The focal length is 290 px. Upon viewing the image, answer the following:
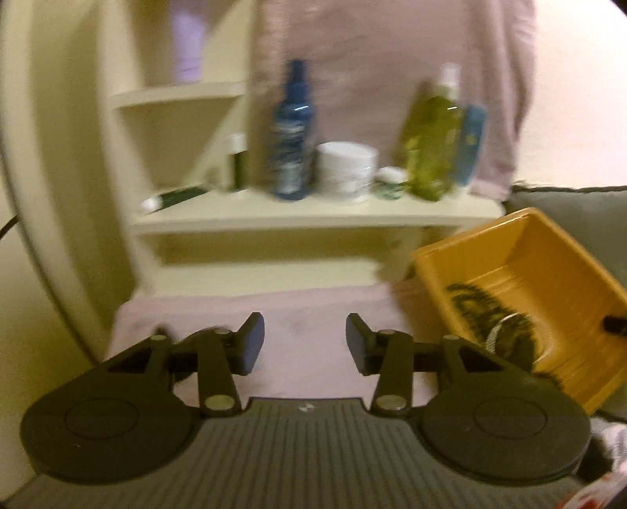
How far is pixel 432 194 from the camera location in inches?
13.64

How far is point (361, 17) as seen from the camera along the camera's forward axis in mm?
244

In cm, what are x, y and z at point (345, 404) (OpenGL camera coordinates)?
(0.9, -3.6, -6.1)

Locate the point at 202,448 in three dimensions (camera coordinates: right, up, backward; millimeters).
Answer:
(-20, -38, -45)

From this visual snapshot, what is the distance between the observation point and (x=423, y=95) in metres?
0.31

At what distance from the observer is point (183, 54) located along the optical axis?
0.672 ft

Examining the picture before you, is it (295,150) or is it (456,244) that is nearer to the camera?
(295,150)

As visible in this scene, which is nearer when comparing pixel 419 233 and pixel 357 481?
pixel 357 481

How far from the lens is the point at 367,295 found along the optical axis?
1.123 ft

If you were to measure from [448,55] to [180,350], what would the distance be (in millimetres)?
404

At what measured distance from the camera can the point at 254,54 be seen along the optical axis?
26.5 centimetres

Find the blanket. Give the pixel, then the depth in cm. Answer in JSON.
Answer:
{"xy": [297, 313], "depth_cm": 30.8}

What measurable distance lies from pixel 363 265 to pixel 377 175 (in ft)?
0.41

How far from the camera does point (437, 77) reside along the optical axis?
29.5 centimetres

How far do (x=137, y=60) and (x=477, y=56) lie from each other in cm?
40.8

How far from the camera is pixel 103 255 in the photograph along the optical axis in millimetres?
375

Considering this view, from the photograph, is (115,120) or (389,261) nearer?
(115,120)

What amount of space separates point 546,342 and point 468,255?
0.16m
